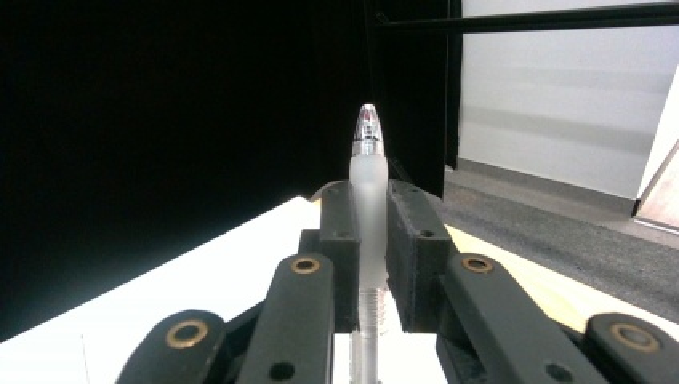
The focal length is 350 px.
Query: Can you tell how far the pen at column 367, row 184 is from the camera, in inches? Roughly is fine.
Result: It's about 4 inches away.
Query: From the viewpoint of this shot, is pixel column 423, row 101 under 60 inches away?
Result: Yes
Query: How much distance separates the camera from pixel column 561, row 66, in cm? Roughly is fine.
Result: 129 centimeters.
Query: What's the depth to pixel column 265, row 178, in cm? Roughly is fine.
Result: Close to 96 centimeters.
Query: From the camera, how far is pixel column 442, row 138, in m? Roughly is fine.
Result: Somewhere near 1.16 meters.
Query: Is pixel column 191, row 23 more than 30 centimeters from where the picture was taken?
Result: Yes
